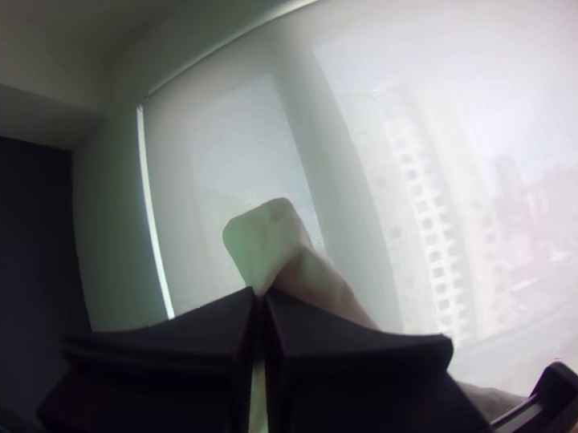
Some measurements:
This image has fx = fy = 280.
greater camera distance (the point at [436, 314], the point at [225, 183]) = point at [225, 183]
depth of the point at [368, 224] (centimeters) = 58.7
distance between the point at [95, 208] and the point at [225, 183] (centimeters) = 57.4
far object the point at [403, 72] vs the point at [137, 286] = point at [137, 286]
